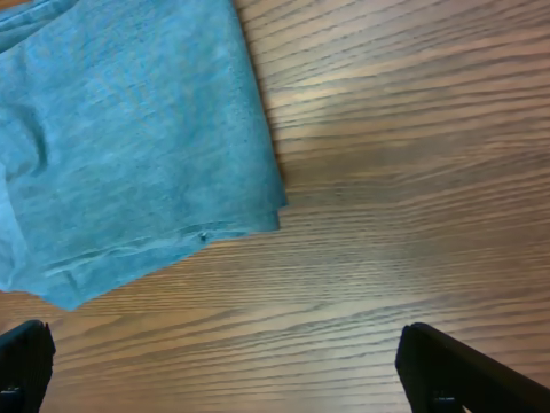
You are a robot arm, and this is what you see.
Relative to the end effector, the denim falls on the left.
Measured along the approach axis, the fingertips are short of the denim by 22 centimetres.
